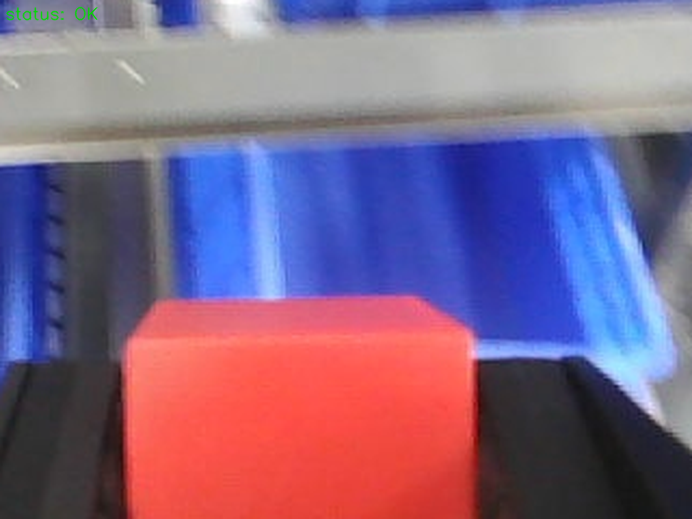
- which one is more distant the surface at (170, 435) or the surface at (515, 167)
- Probably the surface at (515, 167).
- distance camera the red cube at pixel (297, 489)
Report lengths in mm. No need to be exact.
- Somewhere near 107 millimeters.
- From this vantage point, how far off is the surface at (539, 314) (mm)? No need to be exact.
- 960 millimeters.
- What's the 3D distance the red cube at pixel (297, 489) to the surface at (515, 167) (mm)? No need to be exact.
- ~909 millimeters
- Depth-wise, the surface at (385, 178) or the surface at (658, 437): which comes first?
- I'd say the surface at (658, 437).
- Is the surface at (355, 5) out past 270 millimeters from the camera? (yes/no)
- yes
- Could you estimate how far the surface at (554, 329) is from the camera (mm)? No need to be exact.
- The depth is 938 millimeters.
